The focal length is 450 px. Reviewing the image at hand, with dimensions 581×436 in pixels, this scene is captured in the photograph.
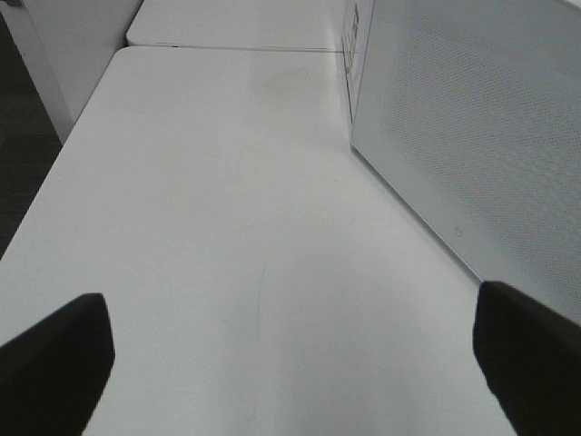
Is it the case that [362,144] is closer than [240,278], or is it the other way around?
[240,278]

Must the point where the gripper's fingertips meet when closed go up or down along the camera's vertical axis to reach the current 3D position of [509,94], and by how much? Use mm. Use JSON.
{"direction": "up", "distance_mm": 104}

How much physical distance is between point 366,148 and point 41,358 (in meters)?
0.453

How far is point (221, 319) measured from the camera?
1.276 ft

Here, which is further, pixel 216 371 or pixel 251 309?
pixel 251 309

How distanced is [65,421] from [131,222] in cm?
38.2

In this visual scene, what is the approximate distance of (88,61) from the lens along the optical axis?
601 mm

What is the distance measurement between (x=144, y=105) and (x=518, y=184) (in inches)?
18.18

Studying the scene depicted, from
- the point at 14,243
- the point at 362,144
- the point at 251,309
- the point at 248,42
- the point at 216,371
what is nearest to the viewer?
the point at 216,371

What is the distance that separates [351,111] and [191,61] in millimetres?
273

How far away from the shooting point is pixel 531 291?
0.361m

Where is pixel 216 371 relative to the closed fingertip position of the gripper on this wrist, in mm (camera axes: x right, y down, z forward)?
(-57, 106, 237)

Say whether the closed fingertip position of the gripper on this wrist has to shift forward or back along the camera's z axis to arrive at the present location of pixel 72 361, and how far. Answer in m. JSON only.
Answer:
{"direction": "back", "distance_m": 0.020}

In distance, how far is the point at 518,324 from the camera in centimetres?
10.0

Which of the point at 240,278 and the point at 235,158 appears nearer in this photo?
the point at 240,278

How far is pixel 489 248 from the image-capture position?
389 millimetres

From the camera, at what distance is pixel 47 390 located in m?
0.092

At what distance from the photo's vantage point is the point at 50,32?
20.00 inches

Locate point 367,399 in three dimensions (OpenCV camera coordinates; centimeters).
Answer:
(6.0, 15.4, 34.6)

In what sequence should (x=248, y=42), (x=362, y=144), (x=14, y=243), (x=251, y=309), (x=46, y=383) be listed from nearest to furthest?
1. (x=46, y=383)
2. (x=251, y=309)
3. (x=14, y=243)
4. (x=362, y=144)
5. (x=248, y=42)

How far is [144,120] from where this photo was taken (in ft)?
1.896

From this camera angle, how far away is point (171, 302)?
399 millimetres

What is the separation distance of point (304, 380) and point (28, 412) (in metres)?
0.295

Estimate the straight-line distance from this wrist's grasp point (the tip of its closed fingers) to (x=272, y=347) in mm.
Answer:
268

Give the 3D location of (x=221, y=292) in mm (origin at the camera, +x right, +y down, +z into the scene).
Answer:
(-61, 85, 408)

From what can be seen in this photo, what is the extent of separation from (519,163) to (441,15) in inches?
4.99

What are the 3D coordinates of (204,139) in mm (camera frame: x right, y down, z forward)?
(-104, -73, 554)
